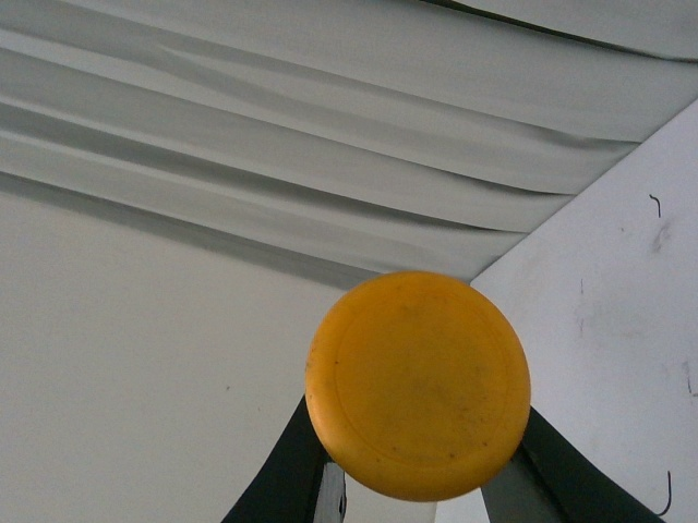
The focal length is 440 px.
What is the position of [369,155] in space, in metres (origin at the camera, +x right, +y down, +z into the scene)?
(0.025, -0.142, 0.553)

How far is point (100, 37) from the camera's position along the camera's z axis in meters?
0.451

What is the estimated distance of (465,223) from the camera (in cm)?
67.6

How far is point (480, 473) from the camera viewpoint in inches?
2.53

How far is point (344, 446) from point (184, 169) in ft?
2.232

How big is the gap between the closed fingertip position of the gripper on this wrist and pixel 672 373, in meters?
0.373

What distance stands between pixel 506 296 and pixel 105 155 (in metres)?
0.685

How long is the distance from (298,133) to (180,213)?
40.6cm

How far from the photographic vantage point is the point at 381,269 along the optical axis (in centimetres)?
90.9

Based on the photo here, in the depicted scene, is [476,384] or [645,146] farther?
[645,146]

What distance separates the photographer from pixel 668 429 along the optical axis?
34.8 cm

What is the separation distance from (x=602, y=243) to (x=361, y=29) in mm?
355

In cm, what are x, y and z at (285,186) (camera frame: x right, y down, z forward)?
(-9.8, -12.2, 66.2)

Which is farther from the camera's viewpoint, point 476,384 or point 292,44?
point 292,44

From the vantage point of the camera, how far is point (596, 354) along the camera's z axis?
18.19 inches

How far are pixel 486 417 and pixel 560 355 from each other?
52.8 cm

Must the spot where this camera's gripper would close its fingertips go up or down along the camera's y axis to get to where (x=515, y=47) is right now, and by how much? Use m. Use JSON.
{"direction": "up", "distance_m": 0.214}

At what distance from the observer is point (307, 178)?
2.048 feet

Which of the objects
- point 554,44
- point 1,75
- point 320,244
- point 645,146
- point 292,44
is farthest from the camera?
point 320,244

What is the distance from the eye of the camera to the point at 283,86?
468 millimetres

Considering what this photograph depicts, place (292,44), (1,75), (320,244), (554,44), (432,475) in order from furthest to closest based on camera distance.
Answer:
(320,244) → (1,75) → (292,44) → (554,44) → (432,475)

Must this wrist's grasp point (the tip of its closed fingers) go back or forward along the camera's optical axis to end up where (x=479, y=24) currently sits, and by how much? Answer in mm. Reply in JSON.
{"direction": "forward", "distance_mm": 265}

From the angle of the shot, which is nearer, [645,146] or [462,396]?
[462,396]

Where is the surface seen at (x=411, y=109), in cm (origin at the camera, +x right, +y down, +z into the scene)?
(6.6, -16.9, 46.5)

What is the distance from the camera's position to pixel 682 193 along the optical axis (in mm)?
396

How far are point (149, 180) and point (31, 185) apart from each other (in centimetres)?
34.0

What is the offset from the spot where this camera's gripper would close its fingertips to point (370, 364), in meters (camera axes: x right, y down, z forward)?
(-0.005, -0.007, -0.031)
